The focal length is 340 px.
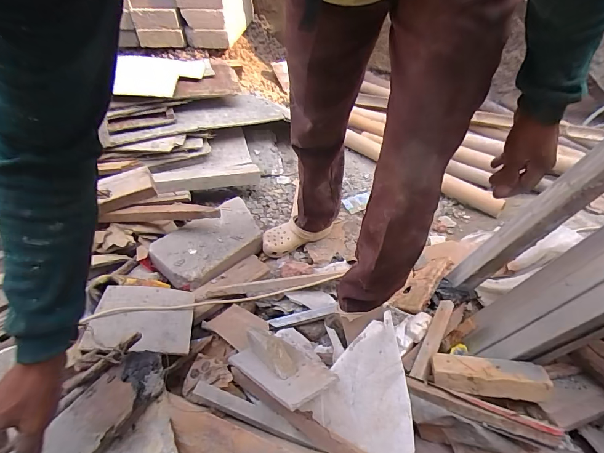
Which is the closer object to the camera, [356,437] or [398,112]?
[398,112]

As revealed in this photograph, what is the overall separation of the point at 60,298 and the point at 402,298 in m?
0.76

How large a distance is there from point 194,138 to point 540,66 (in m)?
1.03

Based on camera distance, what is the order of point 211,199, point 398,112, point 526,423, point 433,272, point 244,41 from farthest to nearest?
1. point 244,41
2. point 211,199
3. point 433,272
4. point 526,423
5. point 398,112

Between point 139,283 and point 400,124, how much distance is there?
0.69 meters

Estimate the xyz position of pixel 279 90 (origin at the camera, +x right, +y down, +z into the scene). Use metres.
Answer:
(-0.108, -0.665, 1.670)

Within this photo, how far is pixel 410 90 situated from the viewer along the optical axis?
1.467 feet

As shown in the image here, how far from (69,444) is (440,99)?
72.5 centimetres

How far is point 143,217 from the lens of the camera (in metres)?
0.98

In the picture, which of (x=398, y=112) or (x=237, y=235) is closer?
(x=398, y=112)

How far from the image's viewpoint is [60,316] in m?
0.37

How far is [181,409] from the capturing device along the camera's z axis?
576 millimetres

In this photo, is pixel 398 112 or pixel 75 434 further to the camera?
pixel 75 434

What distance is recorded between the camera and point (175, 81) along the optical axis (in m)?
1.20

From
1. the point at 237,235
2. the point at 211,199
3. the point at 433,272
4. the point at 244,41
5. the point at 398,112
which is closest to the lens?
the point at 398,112

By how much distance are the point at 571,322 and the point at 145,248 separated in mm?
970

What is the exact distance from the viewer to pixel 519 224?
0.73 metres

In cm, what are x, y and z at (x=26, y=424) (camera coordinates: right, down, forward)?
(-29.7, 21.3, 36.9)

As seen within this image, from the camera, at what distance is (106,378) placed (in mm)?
592

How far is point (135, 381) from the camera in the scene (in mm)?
583

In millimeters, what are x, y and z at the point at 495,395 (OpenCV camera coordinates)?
(345, 301, 609)

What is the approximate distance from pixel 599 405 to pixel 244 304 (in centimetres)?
76.0

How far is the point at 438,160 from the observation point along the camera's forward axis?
0.45 m
